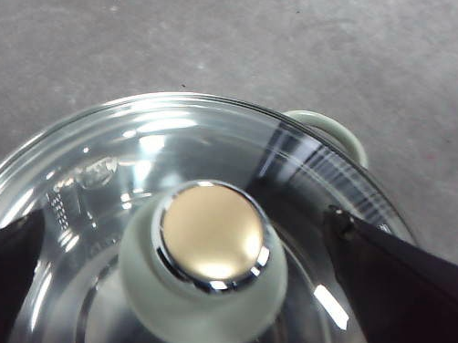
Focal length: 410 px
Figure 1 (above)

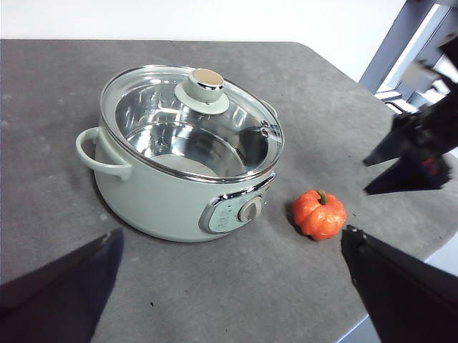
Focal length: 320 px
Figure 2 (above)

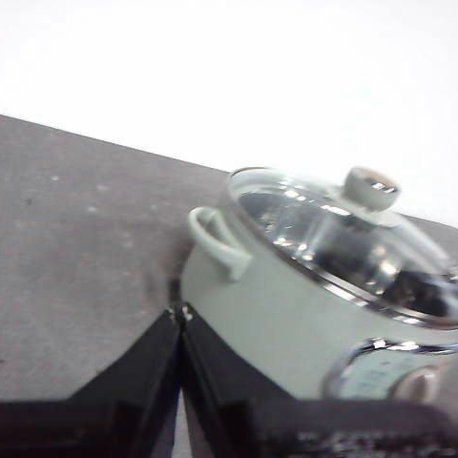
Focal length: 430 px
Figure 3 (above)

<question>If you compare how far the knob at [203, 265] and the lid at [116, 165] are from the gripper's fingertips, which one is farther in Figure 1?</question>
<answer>The lid</answer>
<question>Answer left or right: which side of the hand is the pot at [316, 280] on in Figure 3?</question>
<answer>Right</answer>
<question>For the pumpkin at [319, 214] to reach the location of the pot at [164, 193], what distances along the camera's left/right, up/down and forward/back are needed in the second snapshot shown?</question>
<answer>20.7 centimetres left / 4.0 centimetres up / 13.2 centimetres back</answer>
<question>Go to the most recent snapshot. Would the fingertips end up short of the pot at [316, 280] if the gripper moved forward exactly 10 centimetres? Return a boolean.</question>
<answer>True</answer>
